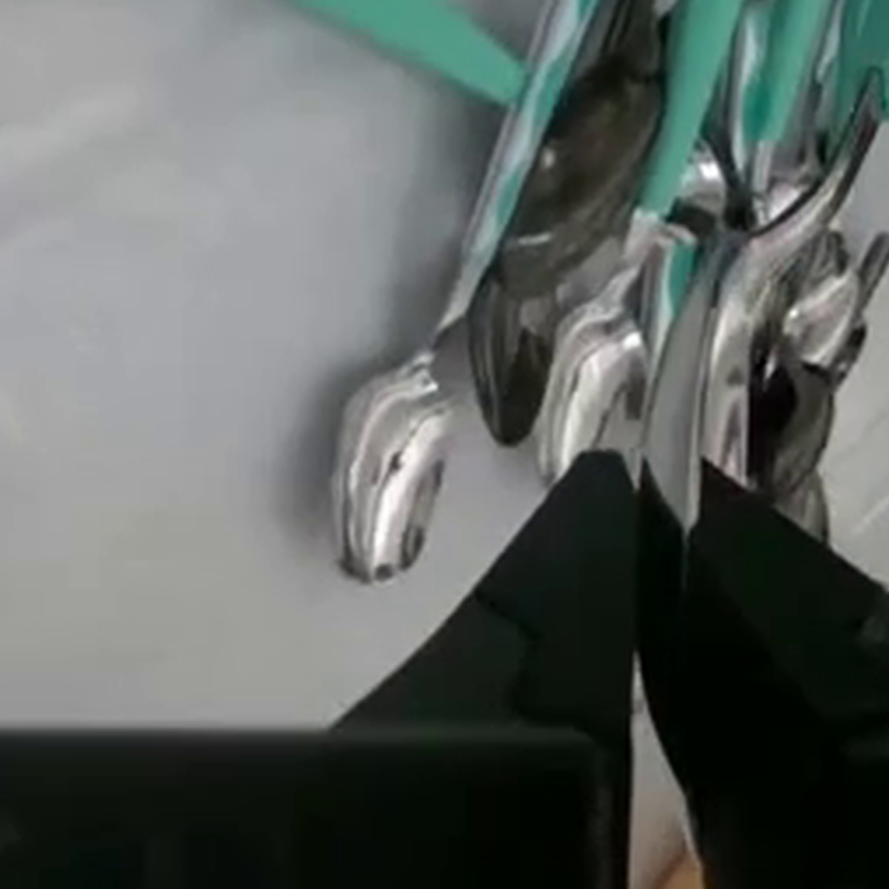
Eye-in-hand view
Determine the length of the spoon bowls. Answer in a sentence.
Taking its longest dimension, the spoon bowls measure about 2 in.
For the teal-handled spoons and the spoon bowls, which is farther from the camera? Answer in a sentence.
Of the teal-handled spoons and the spoon bowls, the one farther from the camera is the teal-handled spoons.
